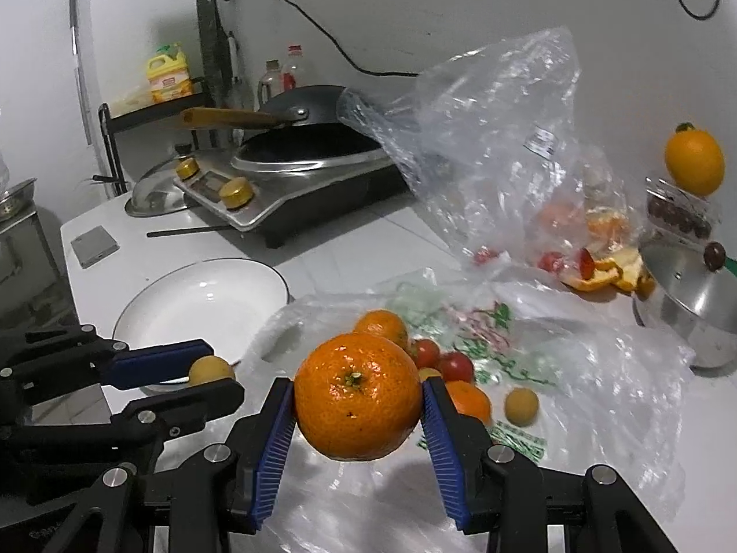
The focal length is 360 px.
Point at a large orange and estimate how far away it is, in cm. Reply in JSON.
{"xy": [357, 395], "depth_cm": 10.0}
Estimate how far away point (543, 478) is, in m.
0.067
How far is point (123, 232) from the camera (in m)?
0.552
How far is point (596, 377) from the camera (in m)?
0.188
